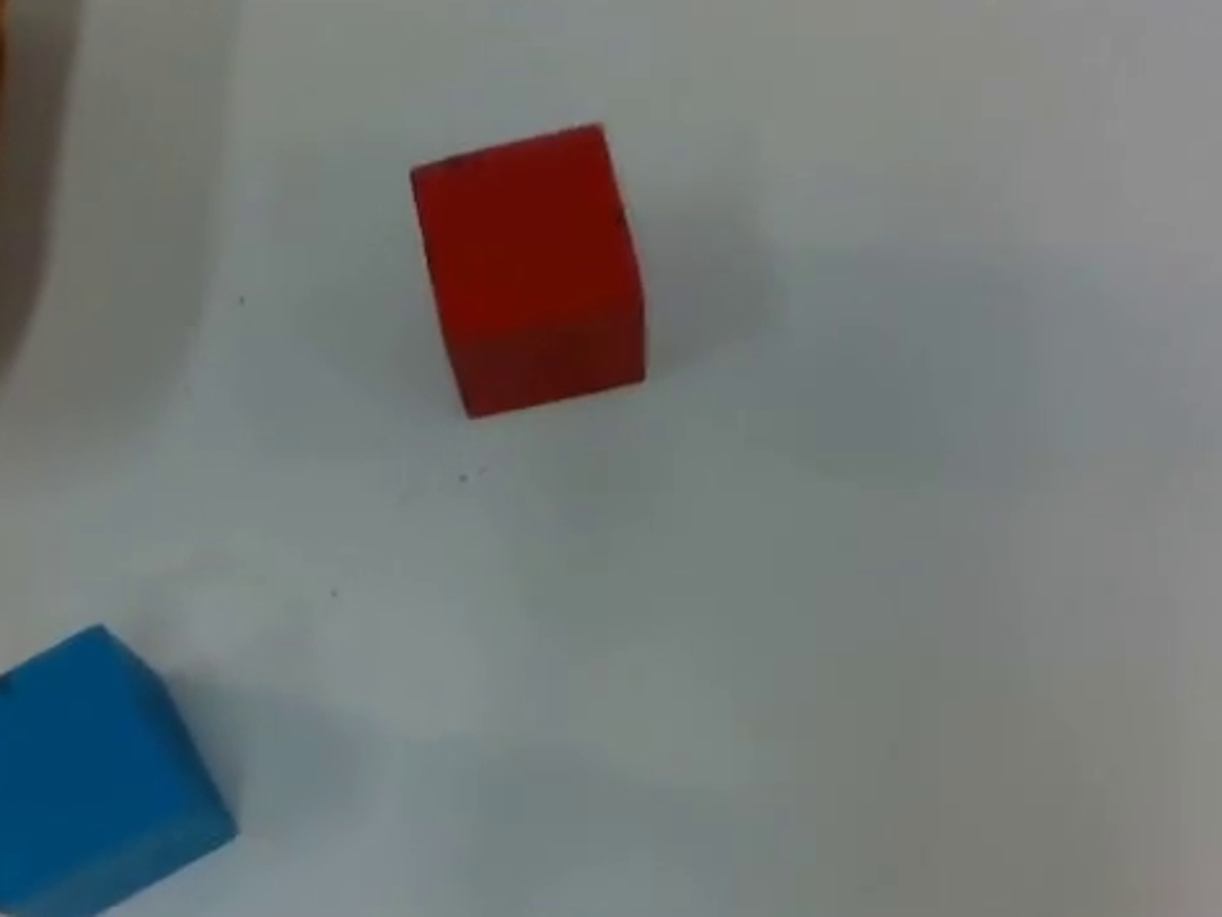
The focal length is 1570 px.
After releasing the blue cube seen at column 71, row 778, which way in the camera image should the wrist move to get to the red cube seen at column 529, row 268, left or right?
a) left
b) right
b) right
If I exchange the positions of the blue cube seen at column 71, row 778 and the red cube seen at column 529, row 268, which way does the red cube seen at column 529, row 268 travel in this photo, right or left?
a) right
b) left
b) left
